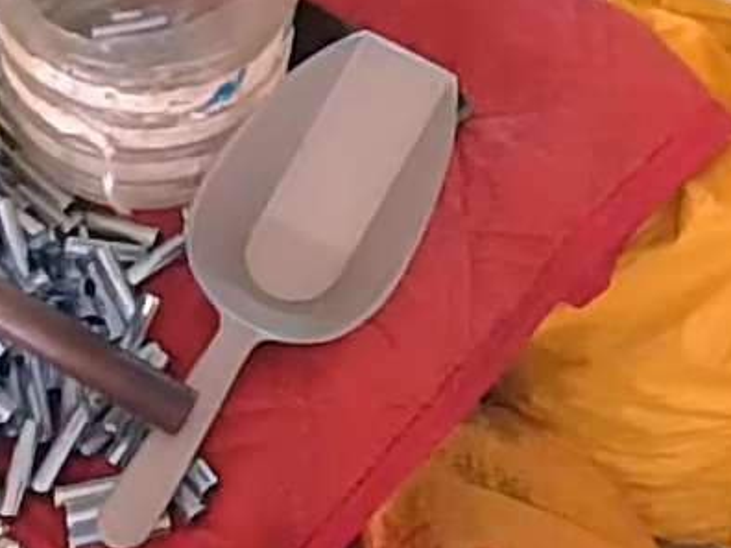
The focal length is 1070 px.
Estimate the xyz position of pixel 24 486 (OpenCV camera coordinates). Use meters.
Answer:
(-0.161, 0.101, 0.490)

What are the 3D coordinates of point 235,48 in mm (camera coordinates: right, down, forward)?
(-62, -107, 504)

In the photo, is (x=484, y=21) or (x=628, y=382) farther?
(x=628, y=382)

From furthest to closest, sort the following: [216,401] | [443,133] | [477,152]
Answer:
[477,152] > [443,133] > [216,401]

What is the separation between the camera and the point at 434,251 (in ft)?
1.95

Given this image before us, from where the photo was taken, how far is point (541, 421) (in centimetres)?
88.1

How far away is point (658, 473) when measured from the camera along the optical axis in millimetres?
910

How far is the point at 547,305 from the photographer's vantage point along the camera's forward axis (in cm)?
64.2

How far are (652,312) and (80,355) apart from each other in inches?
18.26

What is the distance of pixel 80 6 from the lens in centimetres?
65.2

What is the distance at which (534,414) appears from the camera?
2.926 ft

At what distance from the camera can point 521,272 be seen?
0.62m

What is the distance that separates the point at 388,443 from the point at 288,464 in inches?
2.32

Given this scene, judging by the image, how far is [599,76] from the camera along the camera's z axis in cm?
67.0

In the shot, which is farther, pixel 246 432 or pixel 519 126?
pixel 519 126

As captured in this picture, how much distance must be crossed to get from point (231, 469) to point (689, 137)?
36.1 cm

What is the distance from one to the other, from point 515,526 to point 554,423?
104 mm

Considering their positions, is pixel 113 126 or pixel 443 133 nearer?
pixel 113 126

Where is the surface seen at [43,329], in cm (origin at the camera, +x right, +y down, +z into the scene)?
(-14.8, 2.6, 48.0)

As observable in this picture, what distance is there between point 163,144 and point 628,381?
1.455 ft

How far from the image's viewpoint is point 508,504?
816 millimetres

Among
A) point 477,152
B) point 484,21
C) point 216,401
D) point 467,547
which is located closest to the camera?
point 216,401

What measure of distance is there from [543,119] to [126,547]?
0.35m
